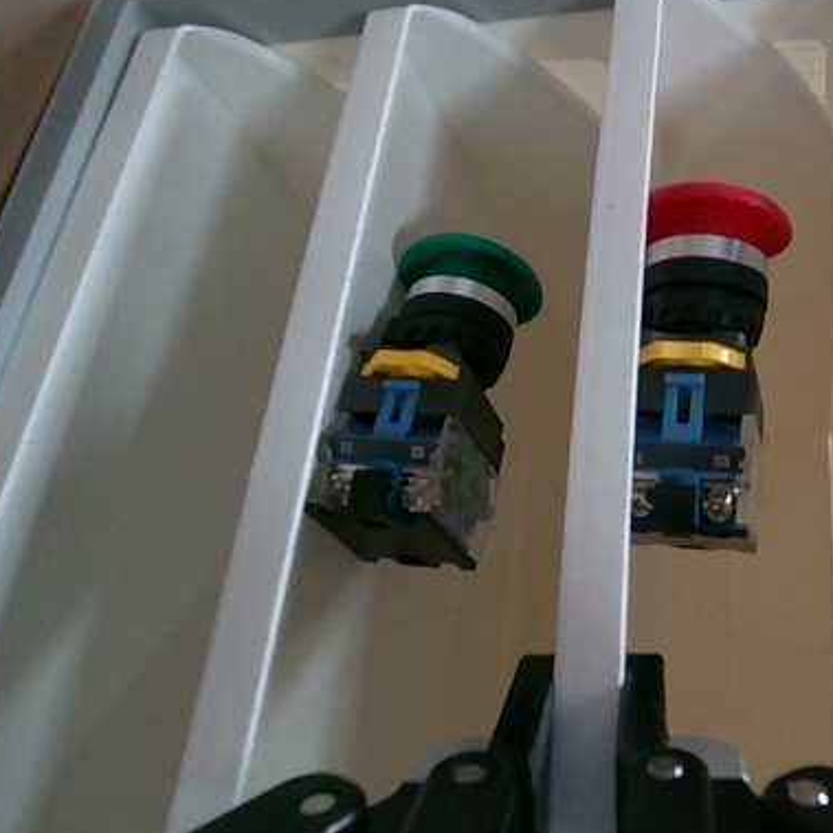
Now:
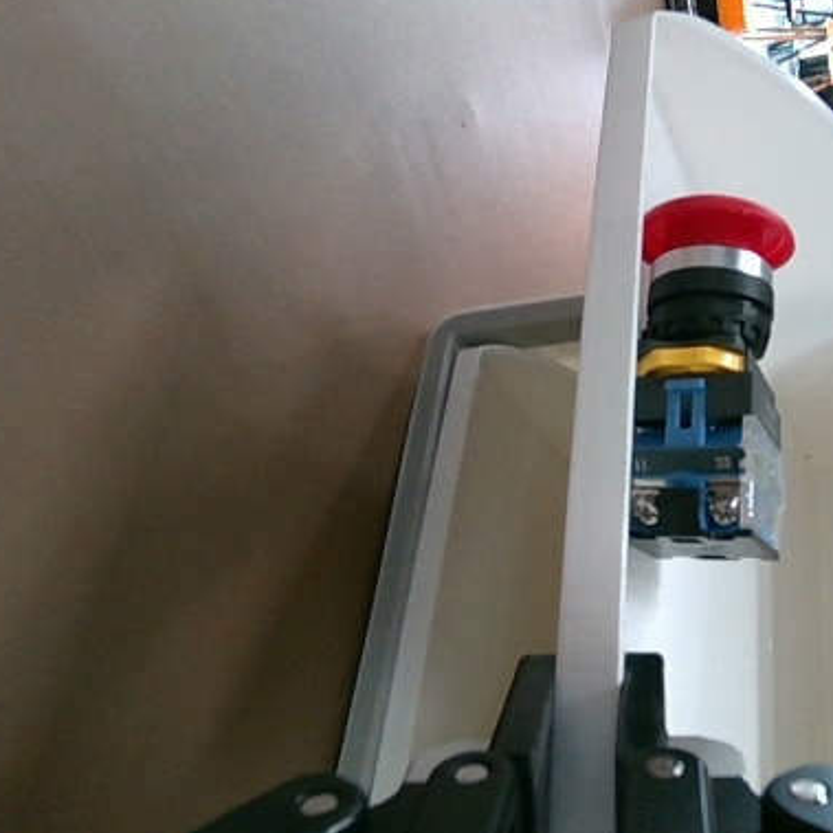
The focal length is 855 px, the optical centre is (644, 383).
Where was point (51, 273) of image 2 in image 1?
out of view
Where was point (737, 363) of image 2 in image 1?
moved
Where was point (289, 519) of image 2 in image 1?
out of view
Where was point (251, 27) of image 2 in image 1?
out of view
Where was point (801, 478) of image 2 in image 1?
hidden
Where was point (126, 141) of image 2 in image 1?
out of view
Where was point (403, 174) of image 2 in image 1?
out of view
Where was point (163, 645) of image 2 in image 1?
out of view
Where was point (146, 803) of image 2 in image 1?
out of view
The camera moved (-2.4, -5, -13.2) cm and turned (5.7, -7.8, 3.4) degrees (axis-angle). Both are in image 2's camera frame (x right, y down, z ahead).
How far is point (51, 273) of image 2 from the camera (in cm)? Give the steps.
In image 1: out of view, so can't triangulate
Depth by eye: about 21.5 cm
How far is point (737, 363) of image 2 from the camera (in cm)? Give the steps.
In image 1: it moved, so can't triangulate
Depth by eye: about 21.1 cm
